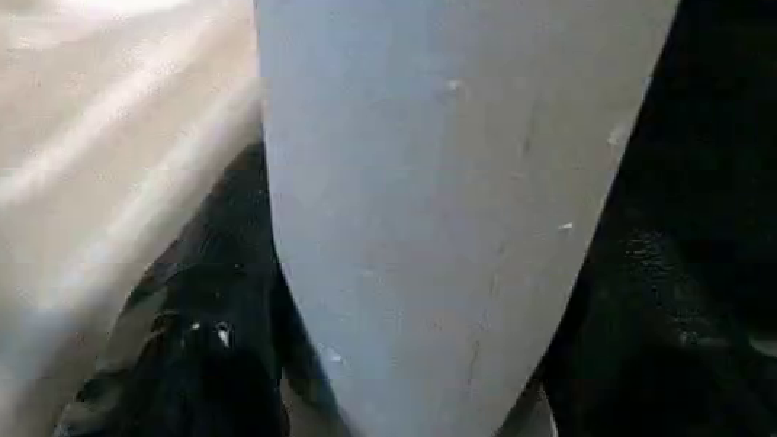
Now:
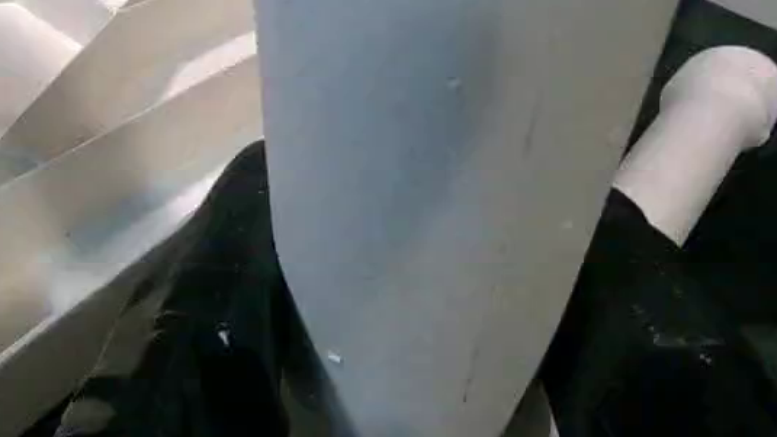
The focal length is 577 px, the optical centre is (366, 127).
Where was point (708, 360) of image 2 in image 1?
on the gripper
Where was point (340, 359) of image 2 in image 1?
moved
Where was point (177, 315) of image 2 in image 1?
on the gripper
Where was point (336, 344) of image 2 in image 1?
moved
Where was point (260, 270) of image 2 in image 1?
on the gripper
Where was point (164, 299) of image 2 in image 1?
on the gripper
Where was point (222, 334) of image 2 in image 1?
on the gripper
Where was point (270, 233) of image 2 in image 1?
on the gripper
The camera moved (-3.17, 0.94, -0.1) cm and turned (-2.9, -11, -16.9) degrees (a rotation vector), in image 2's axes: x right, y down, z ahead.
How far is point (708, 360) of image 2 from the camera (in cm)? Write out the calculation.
In image 1: it moves with the camera, so can't triangulate
Depth by eye ≈ 5.6 cm
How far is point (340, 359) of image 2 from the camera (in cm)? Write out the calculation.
In image 1: it moved, so can't triangulate
Depth by eye ≈ 6.9 cm
